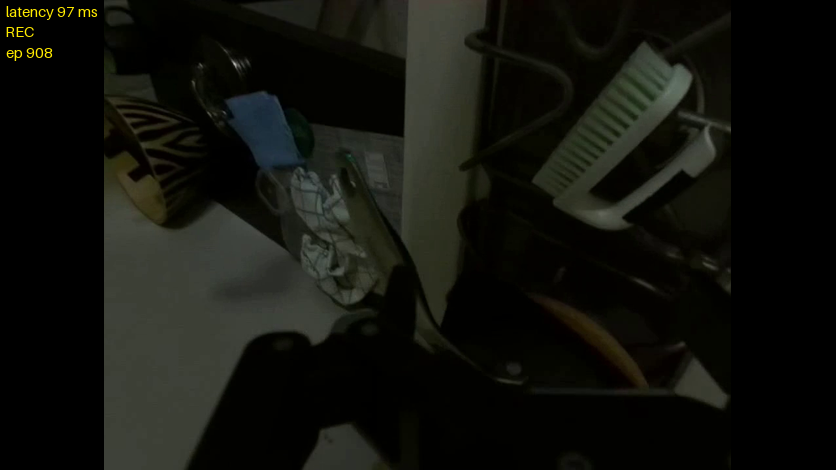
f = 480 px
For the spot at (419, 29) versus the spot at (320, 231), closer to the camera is the spot at (419, 29).
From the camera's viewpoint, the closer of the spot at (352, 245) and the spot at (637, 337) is the spot at (637, 337).
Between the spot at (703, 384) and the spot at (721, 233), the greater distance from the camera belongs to the spot at (703, 384).
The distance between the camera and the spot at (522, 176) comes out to 0.379 metres.
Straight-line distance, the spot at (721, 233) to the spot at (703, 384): 0.131 metres.
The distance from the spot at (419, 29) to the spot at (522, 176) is 0.143 metres.
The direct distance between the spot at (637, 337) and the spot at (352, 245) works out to 0.549 metres.
